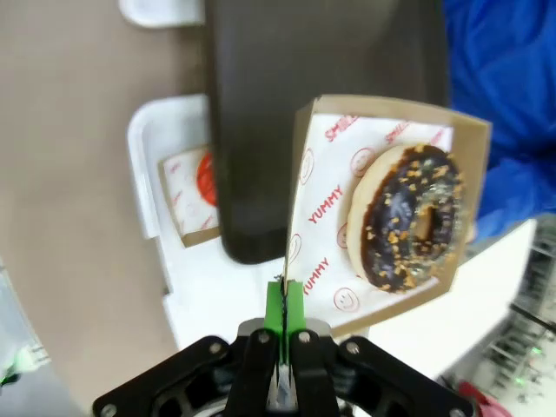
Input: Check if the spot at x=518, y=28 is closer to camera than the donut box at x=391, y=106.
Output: No.
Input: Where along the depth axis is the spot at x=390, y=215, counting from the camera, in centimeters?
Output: 15.4 centimeters.
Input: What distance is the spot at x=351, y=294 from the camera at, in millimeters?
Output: 186 millimeters.
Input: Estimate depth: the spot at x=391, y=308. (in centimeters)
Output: 20.1 centimeters.
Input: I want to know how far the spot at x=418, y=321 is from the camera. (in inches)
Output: 33.9 inches.
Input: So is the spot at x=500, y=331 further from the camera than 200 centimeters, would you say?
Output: Yes.
